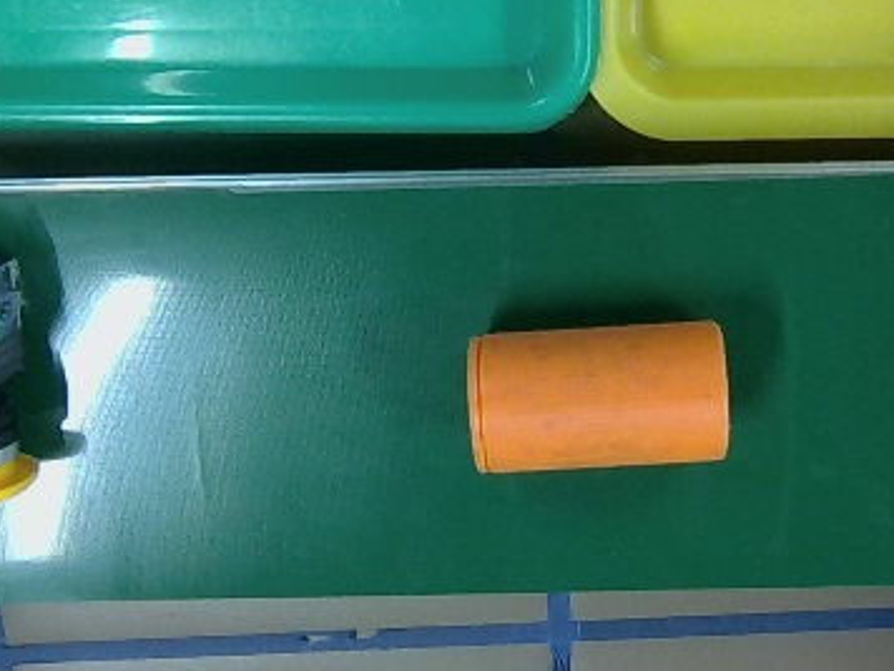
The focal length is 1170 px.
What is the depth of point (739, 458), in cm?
40.9
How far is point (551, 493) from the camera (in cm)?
41.4
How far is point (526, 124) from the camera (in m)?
0.41
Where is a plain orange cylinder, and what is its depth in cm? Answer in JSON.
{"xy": [624, 393], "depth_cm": 36.8}
